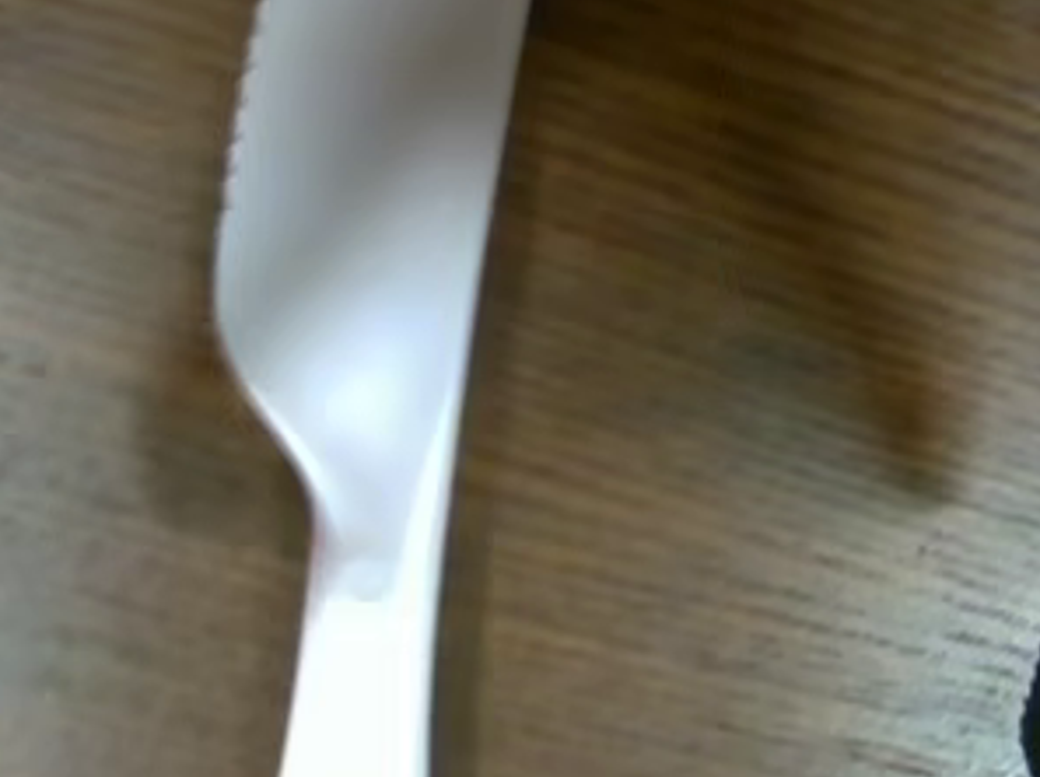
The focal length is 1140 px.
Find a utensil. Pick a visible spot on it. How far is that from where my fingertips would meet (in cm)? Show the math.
Where the fingertips would meet: pixel (486, 684), depth ≈ 9.5 cm
Utensil: pixel (390, 36), depth ≈ 9.3 cm
Ahead = object depth - fingertip depth = 9.3 - 9.5 = -0.2 cm
Right of the fingertips ≈ -0.8 cm
Down from the fingertips ≈ -5.4 cm
Distance = √(ahead² + right² + down²) = √((-0.2)² + (-0.8)² + (-5.4)²) = 5.5 cm
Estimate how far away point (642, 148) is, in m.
0.10
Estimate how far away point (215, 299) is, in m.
0.10
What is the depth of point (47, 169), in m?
0.10
